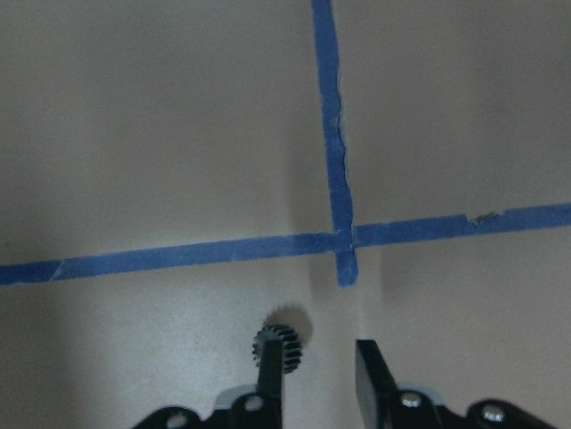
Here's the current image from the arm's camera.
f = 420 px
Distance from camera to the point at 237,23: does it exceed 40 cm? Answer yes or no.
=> no
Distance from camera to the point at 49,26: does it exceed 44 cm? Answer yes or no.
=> no
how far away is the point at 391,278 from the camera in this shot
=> about 19.5 cm
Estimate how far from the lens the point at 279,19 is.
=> about 18.9 cm
